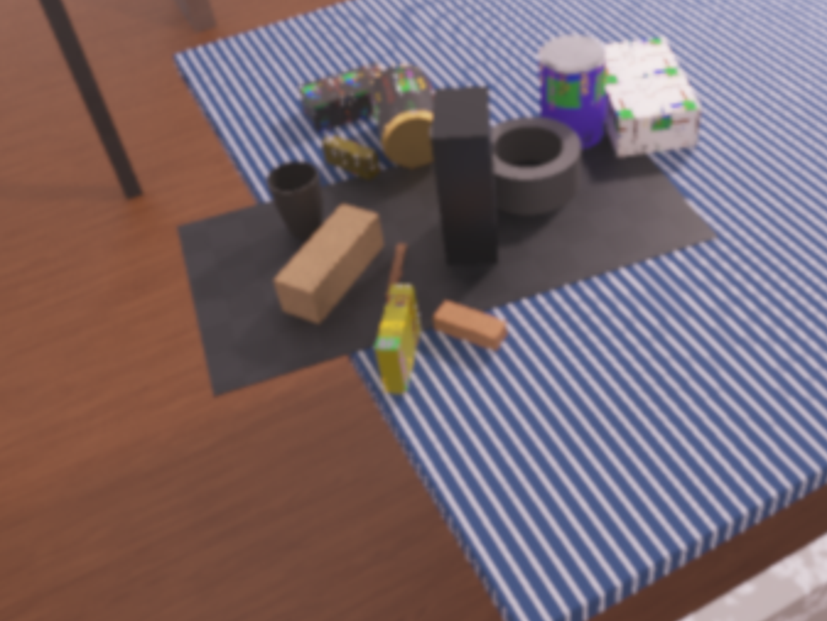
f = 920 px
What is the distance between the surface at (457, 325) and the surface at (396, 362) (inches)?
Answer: 3.4
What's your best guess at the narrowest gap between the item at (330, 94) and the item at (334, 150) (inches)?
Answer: 2.1
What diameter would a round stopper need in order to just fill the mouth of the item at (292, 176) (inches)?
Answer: 2.0
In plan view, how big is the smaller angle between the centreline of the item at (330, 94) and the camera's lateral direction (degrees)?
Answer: 22
